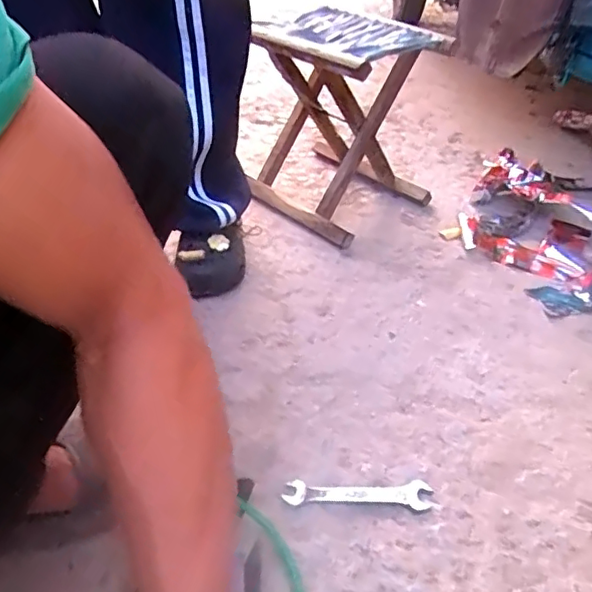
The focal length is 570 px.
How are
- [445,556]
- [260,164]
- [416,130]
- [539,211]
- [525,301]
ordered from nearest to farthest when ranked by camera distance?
[445,556]
[525,301]
[539,211]
[260,164]
[416,130]

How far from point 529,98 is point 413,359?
1227 mm

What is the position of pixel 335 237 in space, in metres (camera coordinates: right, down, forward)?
(0.068, -0.100, 0.976)

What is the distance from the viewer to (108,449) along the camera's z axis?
31.9 cm

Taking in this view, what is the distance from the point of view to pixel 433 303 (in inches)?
34.01

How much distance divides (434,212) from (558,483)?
589 millimetres

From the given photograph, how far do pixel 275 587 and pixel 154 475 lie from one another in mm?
271

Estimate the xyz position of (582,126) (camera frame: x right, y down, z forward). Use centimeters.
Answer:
(70.2, -41.5, 137.8)

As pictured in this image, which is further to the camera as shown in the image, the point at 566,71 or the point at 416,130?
the point at 416,130

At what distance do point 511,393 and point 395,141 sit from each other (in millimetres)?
791

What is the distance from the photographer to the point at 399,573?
54.5 centimetres

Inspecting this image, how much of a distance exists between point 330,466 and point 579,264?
57.2 centimetres

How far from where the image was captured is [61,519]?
22.42 inches

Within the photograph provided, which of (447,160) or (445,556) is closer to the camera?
(445,556)

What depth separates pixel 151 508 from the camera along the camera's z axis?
0.312 m

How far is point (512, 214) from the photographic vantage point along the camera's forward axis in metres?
1.070

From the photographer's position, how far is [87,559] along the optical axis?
550mm

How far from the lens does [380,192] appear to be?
1.132 metres

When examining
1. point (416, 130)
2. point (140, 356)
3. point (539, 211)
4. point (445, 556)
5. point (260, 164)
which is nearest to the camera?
point (140, 356)

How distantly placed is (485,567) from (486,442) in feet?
0.493

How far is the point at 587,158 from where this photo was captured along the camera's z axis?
4.184 ft

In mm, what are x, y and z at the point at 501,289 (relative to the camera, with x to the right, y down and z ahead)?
(325, -10, 898)

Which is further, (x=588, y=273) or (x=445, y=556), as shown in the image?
(x=588, y=273)
